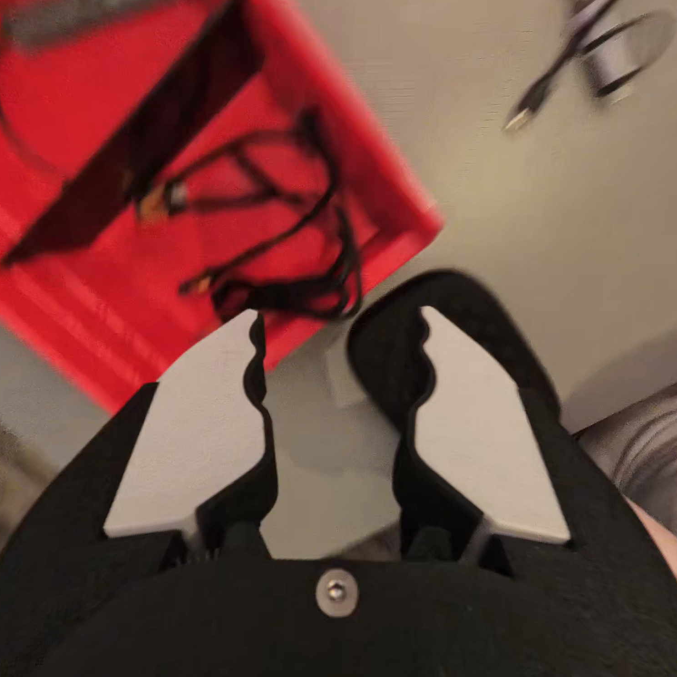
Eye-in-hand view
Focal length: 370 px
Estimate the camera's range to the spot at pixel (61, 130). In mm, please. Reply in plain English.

The photo places the spot at pixel (61, 130) at a depth of 258 mm.

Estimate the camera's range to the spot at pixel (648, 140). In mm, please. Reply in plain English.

The photo places the spot at pixel (648, 140) at a depth of 240 mm.

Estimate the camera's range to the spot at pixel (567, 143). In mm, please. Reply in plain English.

The photo places the spot at pixel (567, 143) at a depth of 244 mm.

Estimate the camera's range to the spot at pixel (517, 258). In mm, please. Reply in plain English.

The photo places the spot at pixel (517, 258) at a depth of 271 mm.

